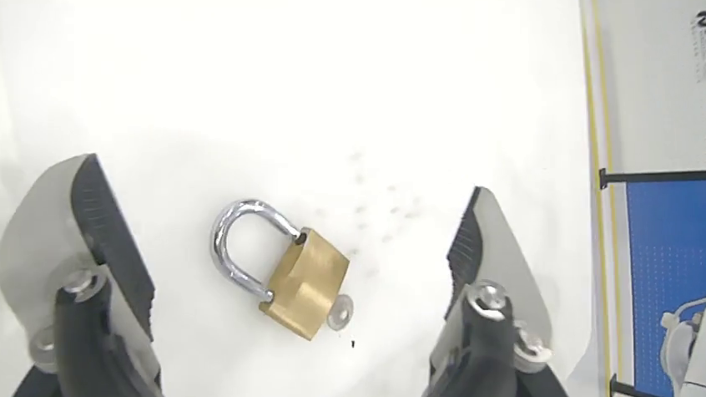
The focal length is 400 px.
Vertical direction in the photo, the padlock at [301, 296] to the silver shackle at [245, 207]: up.
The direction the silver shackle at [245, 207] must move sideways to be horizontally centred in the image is right.
